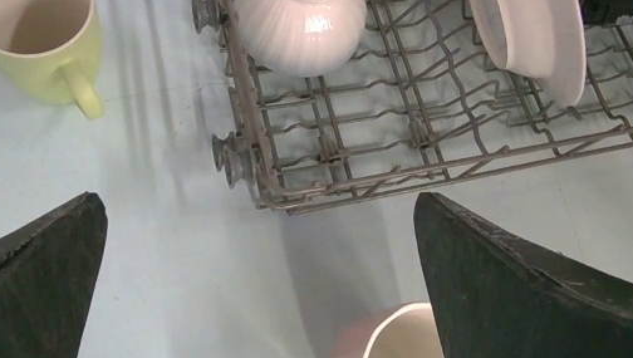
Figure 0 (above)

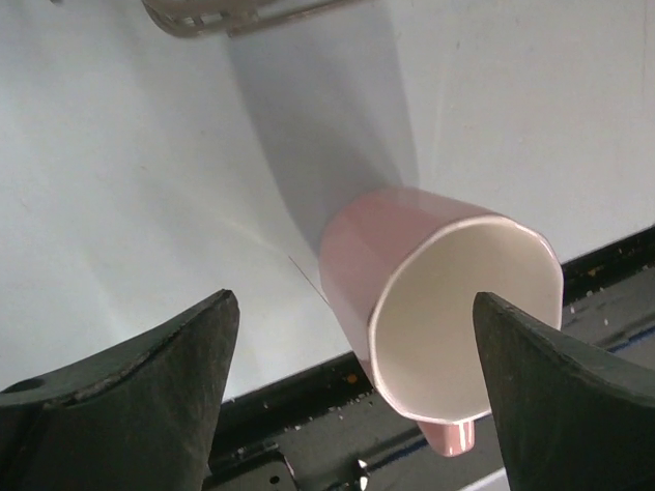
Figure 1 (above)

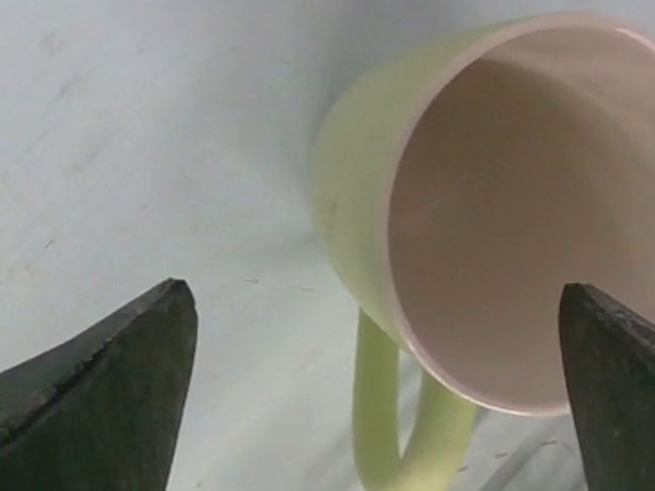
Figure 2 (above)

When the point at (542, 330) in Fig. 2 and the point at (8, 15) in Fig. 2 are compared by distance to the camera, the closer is the point at (542, 330) in Fig. 2.
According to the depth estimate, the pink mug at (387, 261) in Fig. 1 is 15.2 centimeters from the camera.
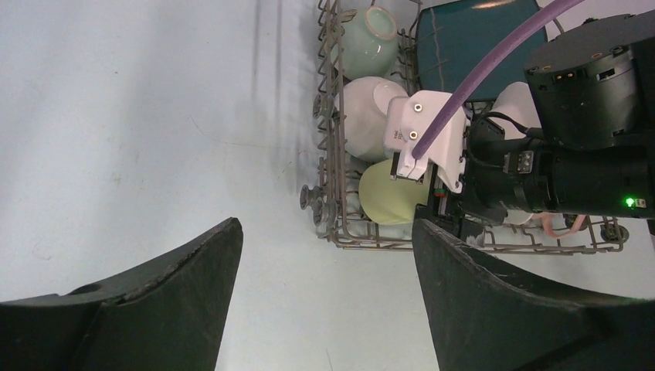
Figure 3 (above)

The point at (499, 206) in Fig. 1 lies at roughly 28.1 centimeters from the camera.
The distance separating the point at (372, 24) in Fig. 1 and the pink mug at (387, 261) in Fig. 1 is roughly 14.4 centimeters.
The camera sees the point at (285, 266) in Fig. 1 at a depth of 25.6 centimeters.
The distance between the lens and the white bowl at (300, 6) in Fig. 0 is 41.9 centimeters.
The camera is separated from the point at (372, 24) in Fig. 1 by 23.0 centimeters.
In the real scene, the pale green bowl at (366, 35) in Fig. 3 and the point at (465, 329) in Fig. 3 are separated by 42.3 centimeters, point to point.
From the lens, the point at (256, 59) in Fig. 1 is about 22.2 centimeters away.
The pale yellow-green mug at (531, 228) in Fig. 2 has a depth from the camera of 20.7 centimeters.
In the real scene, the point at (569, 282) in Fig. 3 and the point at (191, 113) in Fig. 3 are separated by 62.7 centimeters, point to point.
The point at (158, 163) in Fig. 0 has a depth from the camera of 42.3 centimeters.
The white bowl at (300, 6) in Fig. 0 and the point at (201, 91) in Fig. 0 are 10.9 centimeters apart.
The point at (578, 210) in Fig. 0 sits 50.4 centimeters from the camera.
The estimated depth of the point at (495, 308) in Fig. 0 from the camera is 10.3 centimeters.
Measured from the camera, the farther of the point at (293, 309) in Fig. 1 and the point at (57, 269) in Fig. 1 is the point at (293, 309) in Fig. 1.
